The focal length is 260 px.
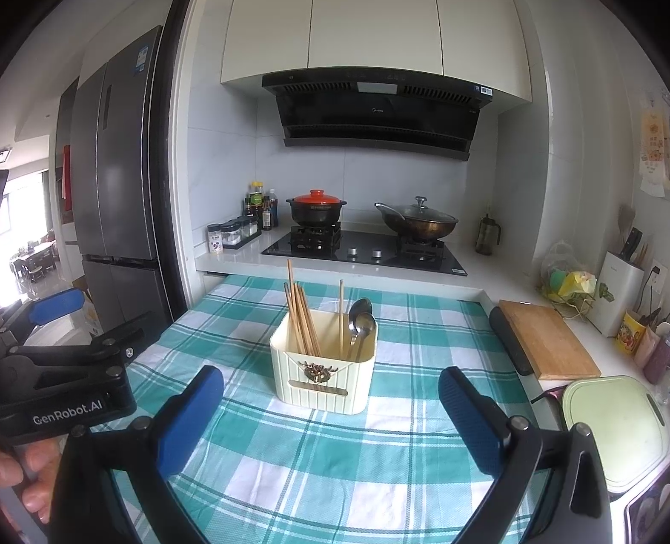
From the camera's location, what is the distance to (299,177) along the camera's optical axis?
130.1 cm

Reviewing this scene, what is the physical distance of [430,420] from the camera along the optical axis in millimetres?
380

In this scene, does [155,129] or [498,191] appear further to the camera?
[498,191]

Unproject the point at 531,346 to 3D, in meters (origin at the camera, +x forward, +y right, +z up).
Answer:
(0.436, 0.430, -0.154)

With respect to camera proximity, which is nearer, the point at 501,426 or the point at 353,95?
the point at 501,426

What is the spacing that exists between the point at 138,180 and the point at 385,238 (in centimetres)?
110.1

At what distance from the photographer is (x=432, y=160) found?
115.4cm

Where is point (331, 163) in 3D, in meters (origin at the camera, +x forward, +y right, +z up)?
(1.252, -0.016, 0.555)

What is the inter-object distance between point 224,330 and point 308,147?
3.353 ft

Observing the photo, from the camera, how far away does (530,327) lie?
19.93 inches

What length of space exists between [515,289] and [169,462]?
0.983 meters

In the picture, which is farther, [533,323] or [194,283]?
[194,283]

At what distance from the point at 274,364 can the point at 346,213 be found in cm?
105.7

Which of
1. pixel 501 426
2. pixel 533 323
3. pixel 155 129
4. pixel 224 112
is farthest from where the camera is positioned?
pixel 224 112

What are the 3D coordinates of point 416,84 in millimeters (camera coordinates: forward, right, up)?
(738, 297, 690)

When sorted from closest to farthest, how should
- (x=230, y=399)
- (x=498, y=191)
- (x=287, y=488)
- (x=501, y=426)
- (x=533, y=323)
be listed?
(x=501, y=426)
(x=287, y=488)
(x=230, y=399)
(x=533, y=323)
(x=498, y=191)

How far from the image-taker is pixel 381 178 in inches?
48.67

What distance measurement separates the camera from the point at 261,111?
46.85 inches

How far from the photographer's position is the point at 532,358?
407 mm

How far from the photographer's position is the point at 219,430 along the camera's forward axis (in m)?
0.339

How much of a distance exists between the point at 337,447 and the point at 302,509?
120 millimetres

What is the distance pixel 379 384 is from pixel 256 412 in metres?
0.237

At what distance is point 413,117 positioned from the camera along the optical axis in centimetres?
95.9
